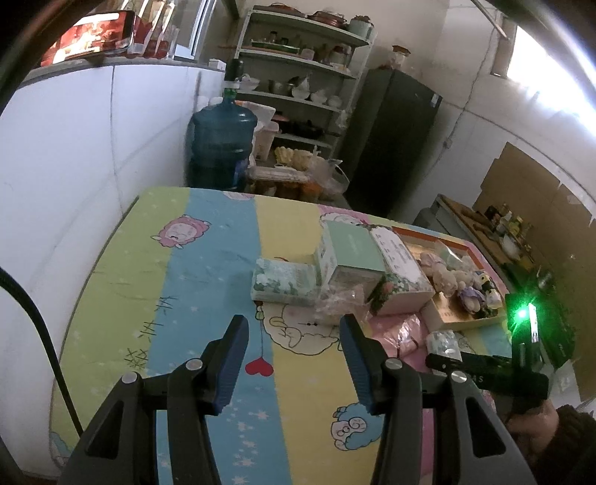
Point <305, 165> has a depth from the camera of 114 centimeters.
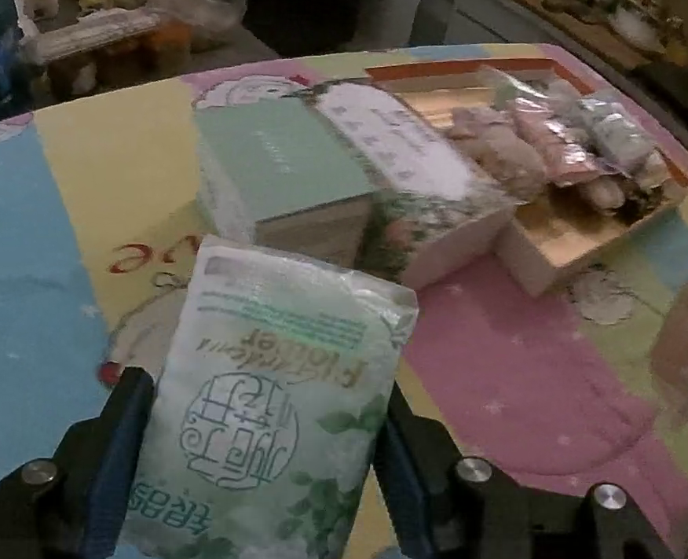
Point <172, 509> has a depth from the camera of 9 centimeters.
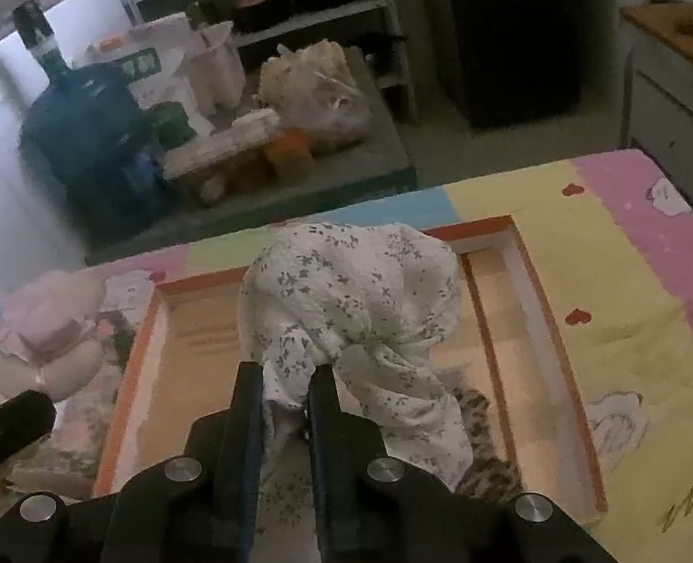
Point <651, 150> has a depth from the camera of 93 centimeters.
